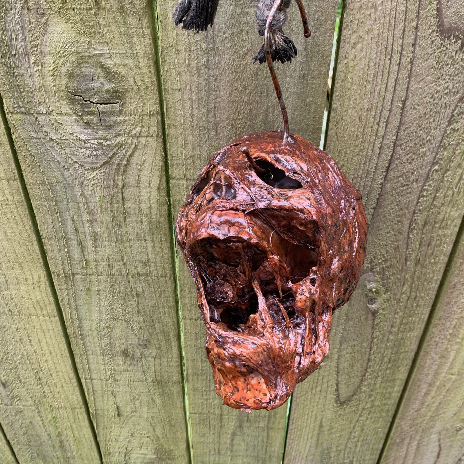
hey which is further back, the skull's lower jaw at (251, 368) or point (415, 48)
Answer in a sentence.
Answer:
Point (415, 48), it's more distant.
What's the range from the camera to the skull at (271, 261) in metres? Answer in a sentence.
Answer:
That's 0.385 m.
Distance between the black tassel at (278, 50) and the skull's lower jaw at (251, 368) please
Measure in metres. Tell me briefly.
Answer:
About 0.226 m, straight-line.
